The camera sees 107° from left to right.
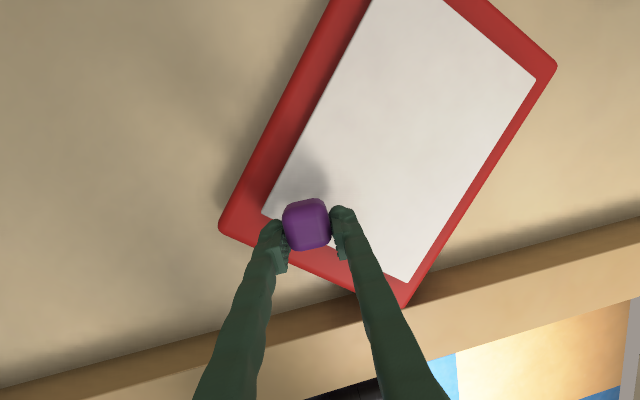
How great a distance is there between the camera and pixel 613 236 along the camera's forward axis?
0.309 meters

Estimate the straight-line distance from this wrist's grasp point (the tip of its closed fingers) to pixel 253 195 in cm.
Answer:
7.1

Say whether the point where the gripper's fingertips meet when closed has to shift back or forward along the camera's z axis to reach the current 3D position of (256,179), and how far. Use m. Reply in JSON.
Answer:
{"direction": "forward", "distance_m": 0.038}

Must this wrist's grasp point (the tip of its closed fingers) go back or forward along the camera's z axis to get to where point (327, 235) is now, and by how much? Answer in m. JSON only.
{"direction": "back", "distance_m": 0.023}

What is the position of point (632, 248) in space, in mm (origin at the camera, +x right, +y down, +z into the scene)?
(377, 59, 288)

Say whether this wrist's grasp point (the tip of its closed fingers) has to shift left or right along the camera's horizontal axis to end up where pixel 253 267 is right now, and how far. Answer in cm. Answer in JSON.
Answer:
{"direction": "left", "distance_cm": 2.6}

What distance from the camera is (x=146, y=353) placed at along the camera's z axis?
27.4 cm

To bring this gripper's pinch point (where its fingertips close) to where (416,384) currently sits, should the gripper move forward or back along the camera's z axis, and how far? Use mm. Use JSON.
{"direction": "back", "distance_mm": 119}

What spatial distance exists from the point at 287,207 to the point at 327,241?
0.112ft

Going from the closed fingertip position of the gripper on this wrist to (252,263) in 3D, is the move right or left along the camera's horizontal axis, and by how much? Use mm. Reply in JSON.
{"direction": "left", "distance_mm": 28}

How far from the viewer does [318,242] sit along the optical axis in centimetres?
14.9

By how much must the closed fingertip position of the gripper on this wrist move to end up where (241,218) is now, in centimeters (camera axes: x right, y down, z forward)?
(-6.3, -0.5, 4.4)

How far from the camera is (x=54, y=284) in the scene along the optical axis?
0.829 feet

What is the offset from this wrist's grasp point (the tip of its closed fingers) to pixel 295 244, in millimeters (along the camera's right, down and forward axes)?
(-8, 6, -24)

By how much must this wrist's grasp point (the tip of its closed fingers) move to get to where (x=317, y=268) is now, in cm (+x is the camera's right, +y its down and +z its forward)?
(0.5, 4.6, 6.4)

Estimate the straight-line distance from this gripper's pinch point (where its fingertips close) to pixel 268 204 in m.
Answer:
0.050

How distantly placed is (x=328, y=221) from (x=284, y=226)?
1.09 inches

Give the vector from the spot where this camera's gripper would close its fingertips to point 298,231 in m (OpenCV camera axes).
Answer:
(-0.006, -0.002, -0.026)

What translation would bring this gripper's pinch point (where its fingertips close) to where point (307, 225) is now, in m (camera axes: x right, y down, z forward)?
(0.000, -0.006, -0.027)

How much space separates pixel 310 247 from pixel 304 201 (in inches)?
1.20
